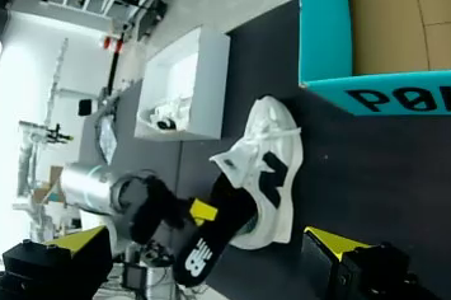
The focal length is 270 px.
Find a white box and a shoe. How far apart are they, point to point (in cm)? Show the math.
White box: at (196, 81), depth ~ 65.1 cm
Shoe: at (263, 162), depth ~ 45.3 cm
Gap in the image plane ~ 21.7 cm
Depth gap = 65.1 - 45.3 = 19.8 cm
Straight-line distance = sqrt(gap in the image plane**2 + depth gap**2) = sqrt(21.7**2 + 19.8**2) = 29.4 cm
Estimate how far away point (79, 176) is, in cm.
53.7
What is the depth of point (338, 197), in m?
0.398
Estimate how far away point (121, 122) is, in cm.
148.1
